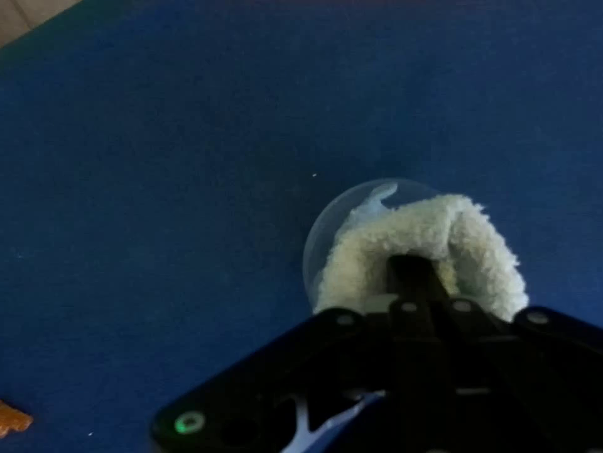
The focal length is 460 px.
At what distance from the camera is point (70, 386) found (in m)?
0.31

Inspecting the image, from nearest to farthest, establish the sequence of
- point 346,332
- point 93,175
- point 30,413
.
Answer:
point 346,332
point 93,175
point 30,413

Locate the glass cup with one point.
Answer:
(314, 244)

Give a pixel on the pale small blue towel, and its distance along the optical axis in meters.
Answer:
(407, 225), 0.166 meters

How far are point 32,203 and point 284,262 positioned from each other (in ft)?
0.50

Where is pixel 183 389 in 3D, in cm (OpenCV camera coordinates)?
(-7.6, 10.5, 30.2)

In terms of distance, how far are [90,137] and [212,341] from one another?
0.465 feet

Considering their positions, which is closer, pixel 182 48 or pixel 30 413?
pixel 182 48

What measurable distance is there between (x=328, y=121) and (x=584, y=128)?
0.14m

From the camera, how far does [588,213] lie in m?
0.26

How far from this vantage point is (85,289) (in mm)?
292

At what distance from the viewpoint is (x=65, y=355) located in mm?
302

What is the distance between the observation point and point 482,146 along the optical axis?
0.846 ft

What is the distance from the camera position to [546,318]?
116mm

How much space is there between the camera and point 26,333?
0.987 ft

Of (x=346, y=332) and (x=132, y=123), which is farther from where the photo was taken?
(x=132, y=123)

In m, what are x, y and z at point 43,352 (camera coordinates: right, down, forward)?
(-0.163, 0.080, 0.303)

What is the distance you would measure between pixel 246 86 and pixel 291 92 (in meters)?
0.03

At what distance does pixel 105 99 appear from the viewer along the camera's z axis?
0.27 m
